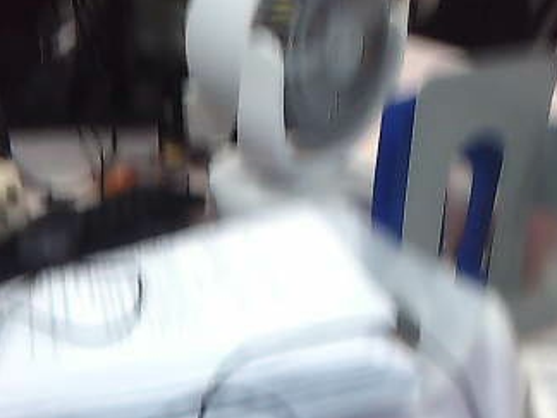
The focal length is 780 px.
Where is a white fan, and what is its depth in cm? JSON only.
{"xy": [296, 28], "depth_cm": 77.4}
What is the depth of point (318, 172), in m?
0.892
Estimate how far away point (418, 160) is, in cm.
64.9
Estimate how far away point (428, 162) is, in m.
0.657
